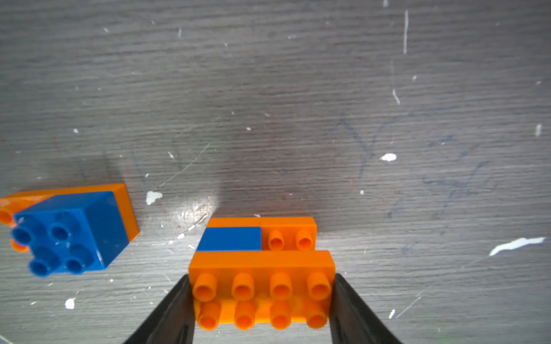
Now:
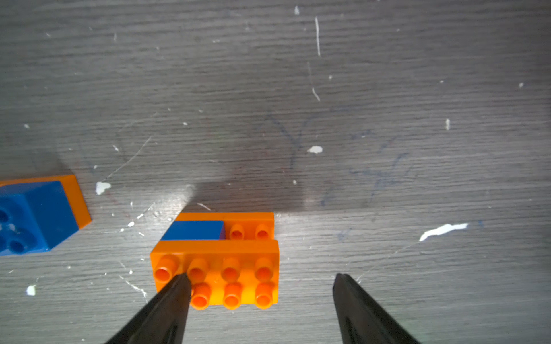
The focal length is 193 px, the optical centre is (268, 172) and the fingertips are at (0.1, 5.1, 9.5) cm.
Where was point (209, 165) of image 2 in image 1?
[270, 174]
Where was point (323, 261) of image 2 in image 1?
[383, 275]
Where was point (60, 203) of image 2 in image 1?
[113, 215]
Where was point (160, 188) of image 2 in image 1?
[215, 198]
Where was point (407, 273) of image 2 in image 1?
[471, 289]
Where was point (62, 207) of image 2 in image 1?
[114, 220]
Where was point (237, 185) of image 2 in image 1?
[298, 195]
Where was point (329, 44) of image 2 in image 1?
[417, 40]
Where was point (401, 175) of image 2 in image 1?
[479, 185]
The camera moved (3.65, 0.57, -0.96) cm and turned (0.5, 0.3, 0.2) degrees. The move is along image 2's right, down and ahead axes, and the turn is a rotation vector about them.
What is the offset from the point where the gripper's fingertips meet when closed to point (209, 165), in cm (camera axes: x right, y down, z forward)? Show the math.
Match in image 1: (270, 174)
Lens distortion: small
Corrected for the turn = (270, 174) rotated by (-0.5, -0.3, -0.2) degrees = (269, 176)
Parallax in x = 269 - 209 = 60 px
Pixels from centre = 269 - 268 = 1 px
Depth = (focal length * move right - pixels from centre * move ahead) / parallax = (193 * 3.65 - 1 * (-0.96)) / 60 = (704.45 - (-0.96)) / 60 = 705.41 / 60 = 11.8 cm
Right of the camera = (x - centre x) * depth / focal length = (209 - 268) * 11.8 / 193 = -3.6 cm
Down from the camera = (y - centre y) * depth / focal length = (165 - 172) * 11.8 / 193 = -0.4 cm
Offset = (right, down, depth) - fingertips = (-3.6, -0.4, 11.8) - (0.1, 5.1, 9.5) = (-3.7, -5.5, 2.3) cm
Between the fingers? no
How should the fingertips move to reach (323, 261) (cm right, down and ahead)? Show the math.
Match in image 1: (383, 275)
Lens distortion: small
Corrected for the turn = (383, 275) rotated by (-0.5, -0.3, -0.2) degrees = (383, 276)
Parallax in x = 383 - 323 = 60 px
Pixels from centre = 383 - 268 = 115 px
Depth = (focal length * move right - pixels from centre * move ahead) / parallax = (193 * 3.65 - 115 * (-0.96)) / 60 = (704.45 - (-110.4)) / 60 = 814.85 / 60 = 13.6 cm
Right of the camera: about 3.9 cm
Down from the camera: about 5.8 cm
Offset = (right, down, depth) - fingertips = (3.9, 5.8, 13.6) - (0.1, 5.1, 9.5) = (3.8, 0.7, 4.1) cm
Between the fingers? no
